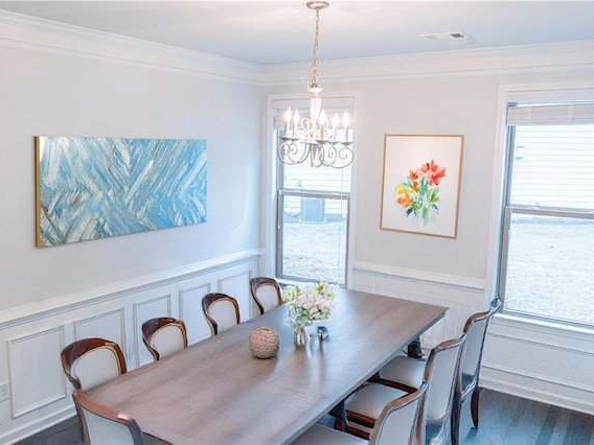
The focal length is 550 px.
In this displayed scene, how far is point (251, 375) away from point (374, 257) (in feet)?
7.98

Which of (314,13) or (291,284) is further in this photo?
(291,284)

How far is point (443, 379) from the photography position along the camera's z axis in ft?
10.3

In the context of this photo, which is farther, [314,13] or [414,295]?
[414,295]

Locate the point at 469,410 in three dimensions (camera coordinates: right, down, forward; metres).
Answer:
(1.33, 1.45, 4.24)

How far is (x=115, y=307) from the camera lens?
4.14 meters

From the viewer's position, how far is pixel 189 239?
4.81 metres

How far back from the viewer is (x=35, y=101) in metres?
3.48

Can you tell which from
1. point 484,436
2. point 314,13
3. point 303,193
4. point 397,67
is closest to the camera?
point 314,13

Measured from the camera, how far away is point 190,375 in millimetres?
2838

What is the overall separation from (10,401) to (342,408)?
7.08 feet

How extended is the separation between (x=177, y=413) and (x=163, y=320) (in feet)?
3.32

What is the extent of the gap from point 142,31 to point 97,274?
1771 millimetres

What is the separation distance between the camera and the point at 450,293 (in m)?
4.70

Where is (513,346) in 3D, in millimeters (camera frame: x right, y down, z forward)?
(1752, 1002, 4455)

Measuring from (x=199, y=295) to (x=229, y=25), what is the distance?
8.09ft

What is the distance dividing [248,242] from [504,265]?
2435 millimetres

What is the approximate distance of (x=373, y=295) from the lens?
434 cm

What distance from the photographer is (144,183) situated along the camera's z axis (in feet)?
14.0

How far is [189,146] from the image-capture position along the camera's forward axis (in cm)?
467

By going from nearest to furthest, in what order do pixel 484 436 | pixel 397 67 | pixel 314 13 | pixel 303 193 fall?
pixel 314 13, pixel 484 436, pixel 397 67, pixel 303 193

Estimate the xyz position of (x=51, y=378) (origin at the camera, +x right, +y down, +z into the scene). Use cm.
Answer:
(-170, 108, 374)
